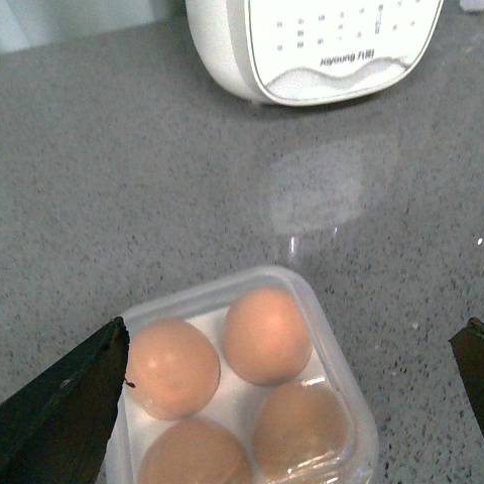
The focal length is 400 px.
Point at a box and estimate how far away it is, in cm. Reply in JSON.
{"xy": [190, 301], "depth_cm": 17.3}
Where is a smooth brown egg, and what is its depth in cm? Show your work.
Position in the image: (197, 451)
Endpoints: (148, 450), (244, 450)
Size in pixels = 244 − 148 = 96 px
True size ≈ 3.5 cm
Depth = focal length × true size ÷ size in pixels = 400 × 3.5 ÷ 96 = 14.6 cm
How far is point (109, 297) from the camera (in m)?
0.253
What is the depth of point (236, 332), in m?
0.172
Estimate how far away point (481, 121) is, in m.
0.344
